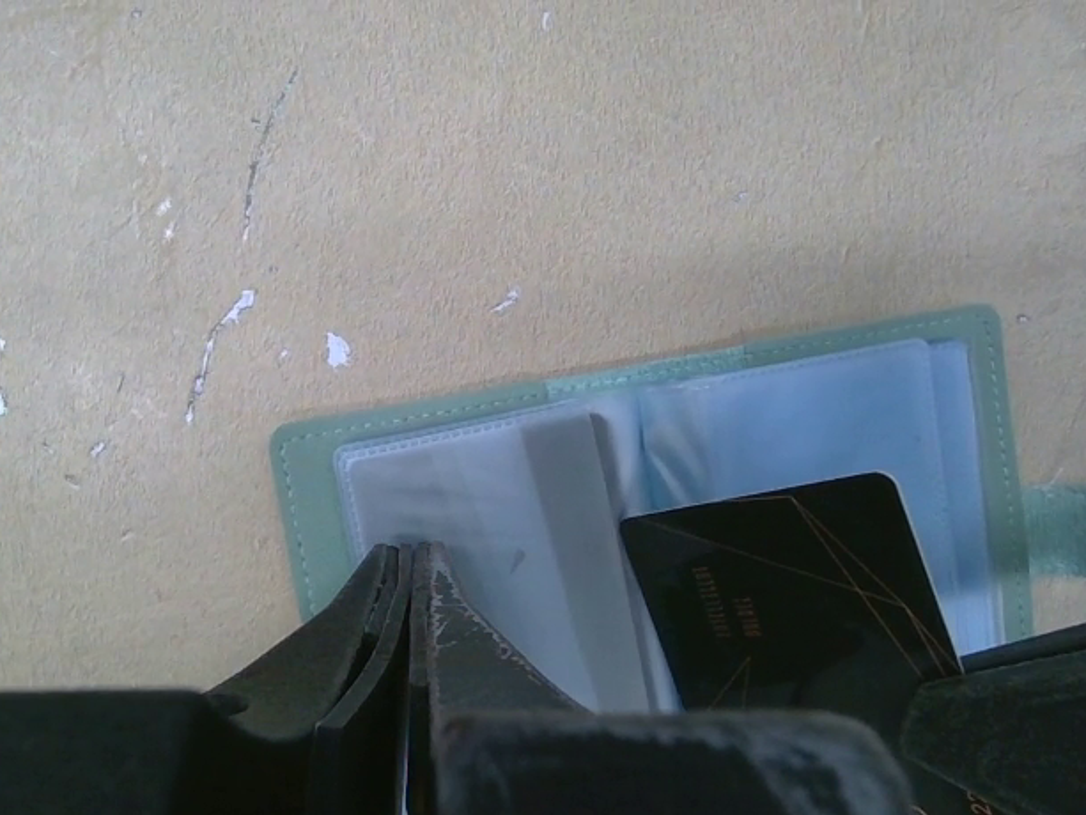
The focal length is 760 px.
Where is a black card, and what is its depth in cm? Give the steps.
Pixel: (782, 576)
Endpoints: (670, 665), (928, 575)
Size in pixels = sqrt((928 - 670)^2 + (665 - 575)^2) = 273 px
True size ≈ 5.3 cm
Depth = focal length * true size / size in pixels = 760 * 5.3 / 273 = 14.8 cm
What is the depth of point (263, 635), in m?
0.161
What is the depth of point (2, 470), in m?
0.155
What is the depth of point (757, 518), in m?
0.137
